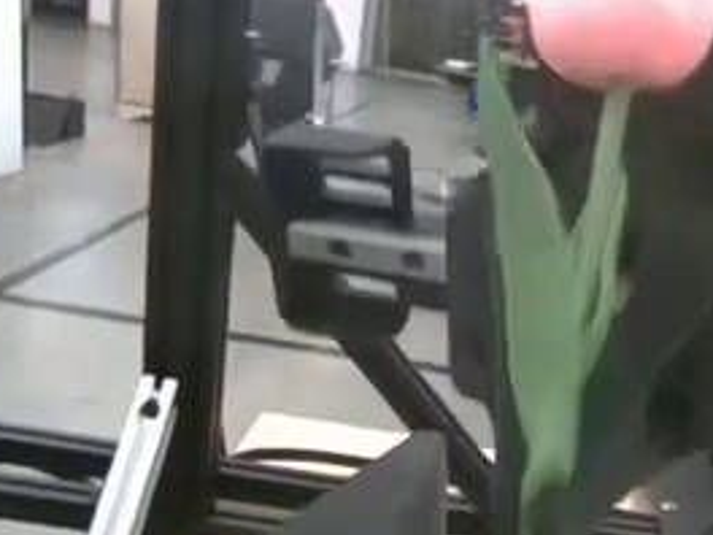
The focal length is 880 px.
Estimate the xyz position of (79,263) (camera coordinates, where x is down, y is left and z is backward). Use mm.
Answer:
(-10, 985, -3435)

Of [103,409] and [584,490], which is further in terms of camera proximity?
[103,409]

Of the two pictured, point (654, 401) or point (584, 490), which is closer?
point (584, 490)

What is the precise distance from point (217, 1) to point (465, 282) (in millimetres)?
295

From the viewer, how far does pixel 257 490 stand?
1.879 feet

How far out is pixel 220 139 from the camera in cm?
46.8

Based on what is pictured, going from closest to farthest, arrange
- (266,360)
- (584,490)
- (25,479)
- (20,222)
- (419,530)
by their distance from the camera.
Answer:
(419,530) → (584,490) → (25,479) → (266,360) → (20,222)

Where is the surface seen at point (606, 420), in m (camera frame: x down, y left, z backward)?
(0.027, -0.044, -0.150)

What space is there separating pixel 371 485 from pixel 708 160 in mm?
128

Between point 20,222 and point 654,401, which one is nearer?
point 654,401

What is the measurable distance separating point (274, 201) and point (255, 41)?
9.85 inches

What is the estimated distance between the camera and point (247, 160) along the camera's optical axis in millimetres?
474

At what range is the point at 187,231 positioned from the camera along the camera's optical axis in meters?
0.482

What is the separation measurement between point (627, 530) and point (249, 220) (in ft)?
1.016

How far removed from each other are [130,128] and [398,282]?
564.7cm

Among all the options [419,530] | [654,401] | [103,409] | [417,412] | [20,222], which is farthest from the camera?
[20,222]

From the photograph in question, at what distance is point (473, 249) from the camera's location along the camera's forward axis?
194 millimetres

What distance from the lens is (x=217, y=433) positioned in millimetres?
535

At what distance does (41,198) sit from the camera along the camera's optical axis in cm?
417.2

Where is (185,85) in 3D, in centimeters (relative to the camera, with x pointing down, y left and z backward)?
(-8.9, 8.1, -45.9)

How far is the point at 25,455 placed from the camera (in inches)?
23.33

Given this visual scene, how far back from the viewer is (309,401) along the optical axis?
105.04 inches

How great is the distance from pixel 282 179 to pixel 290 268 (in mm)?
25
